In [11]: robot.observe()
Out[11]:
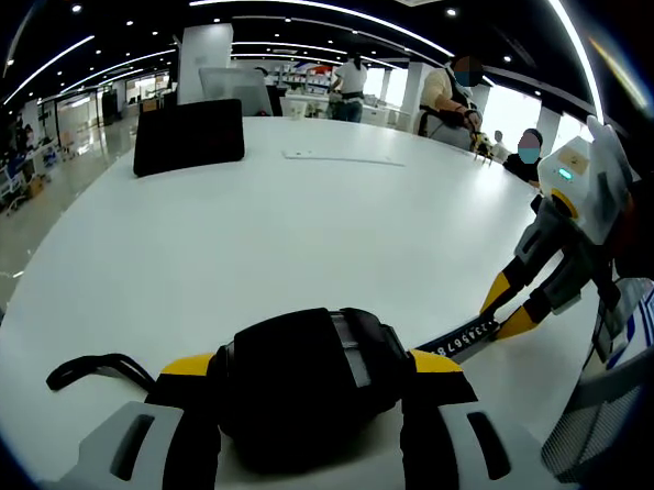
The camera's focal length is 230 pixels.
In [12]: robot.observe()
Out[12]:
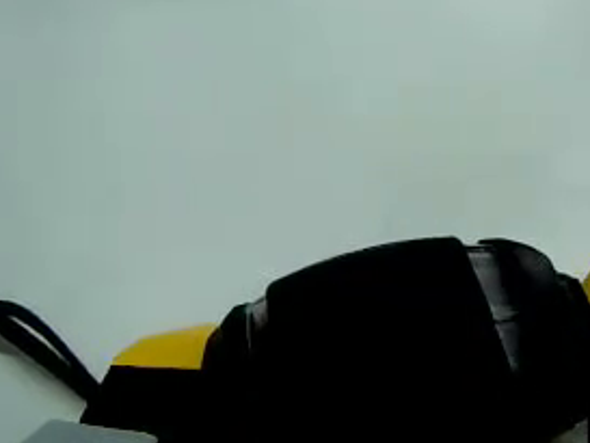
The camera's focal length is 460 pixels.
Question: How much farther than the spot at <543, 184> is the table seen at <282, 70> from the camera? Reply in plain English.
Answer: Something like 41 mm.

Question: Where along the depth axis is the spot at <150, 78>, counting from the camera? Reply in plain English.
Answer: The spot at <150, 78> sits about 235 mm away.

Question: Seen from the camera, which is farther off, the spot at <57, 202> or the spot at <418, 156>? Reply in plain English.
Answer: It's the spot at <418, 156>.

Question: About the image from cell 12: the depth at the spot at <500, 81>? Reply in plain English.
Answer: The camera is 259 mm from the spot at <500, 81>.

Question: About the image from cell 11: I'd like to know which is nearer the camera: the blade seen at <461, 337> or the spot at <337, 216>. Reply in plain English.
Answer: The blade seen at <461, 337> is closer.

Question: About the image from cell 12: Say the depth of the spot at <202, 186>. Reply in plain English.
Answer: It's about 195 mm away.

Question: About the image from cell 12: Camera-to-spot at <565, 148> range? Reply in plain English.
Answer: Close to 224 mm.

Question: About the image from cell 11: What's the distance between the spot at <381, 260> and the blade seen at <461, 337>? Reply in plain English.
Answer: The distance is about 116 mm.

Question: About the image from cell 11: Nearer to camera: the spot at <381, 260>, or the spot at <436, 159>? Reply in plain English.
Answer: I'd say the spot at <381, 260>.

